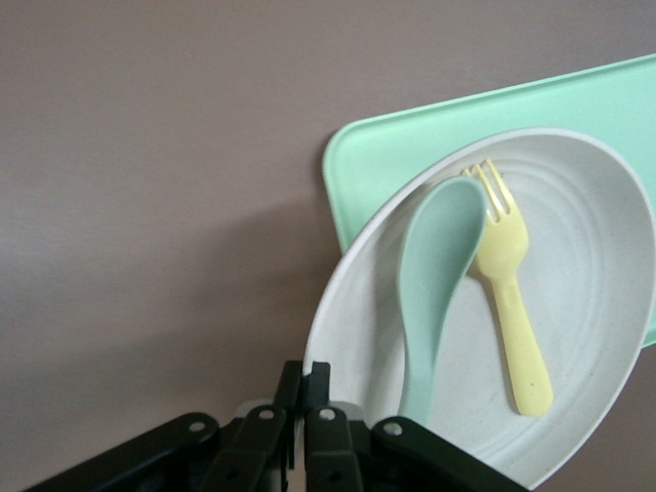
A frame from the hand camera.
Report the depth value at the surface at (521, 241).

I'd estimate 19.1 cm.

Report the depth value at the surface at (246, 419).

I'd estimate 11.6 cm.

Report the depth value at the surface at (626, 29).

I'd estimate 34.7 cm.

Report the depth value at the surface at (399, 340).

I'd estimate 19.0 cm.

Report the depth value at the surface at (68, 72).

I'd estimate 25.3 cm.

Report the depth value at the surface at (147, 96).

I'd estimate 26.6 cm.

